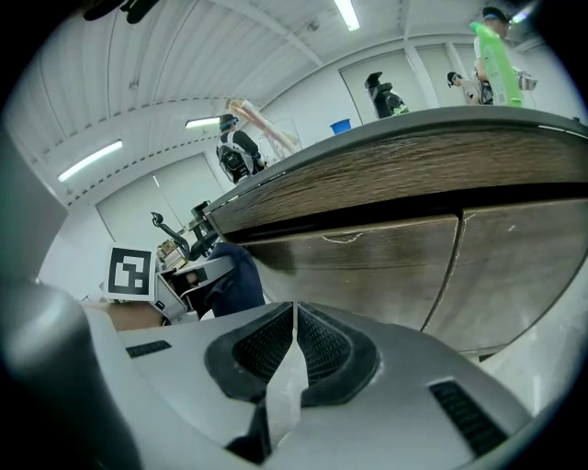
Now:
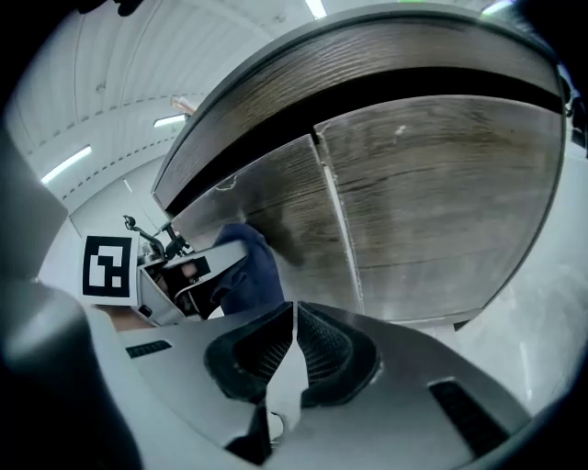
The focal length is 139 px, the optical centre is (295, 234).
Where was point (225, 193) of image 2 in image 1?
[335, 245]
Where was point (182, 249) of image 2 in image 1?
[208, 250]
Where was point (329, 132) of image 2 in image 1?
[473, 221]
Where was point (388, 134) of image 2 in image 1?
[504, 230]
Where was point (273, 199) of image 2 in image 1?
[394, 262]
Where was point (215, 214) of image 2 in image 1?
[305, 258]
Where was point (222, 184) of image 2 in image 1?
[336, 237]
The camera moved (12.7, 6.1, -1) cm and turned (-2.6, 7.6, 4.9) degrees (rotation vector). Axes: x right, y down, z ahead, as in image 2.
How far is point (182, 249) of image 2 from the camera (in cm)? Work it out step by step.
Match in image 1: (208, 250)
Lens distortion: too large to triangulate
Depth ≈ 161.7 cm
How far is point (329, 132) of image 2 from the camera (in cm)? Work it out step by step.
Match in image 1: (473, 221)
Lens distortion: too large to triangulate
Depth ≈ 10.7 cm
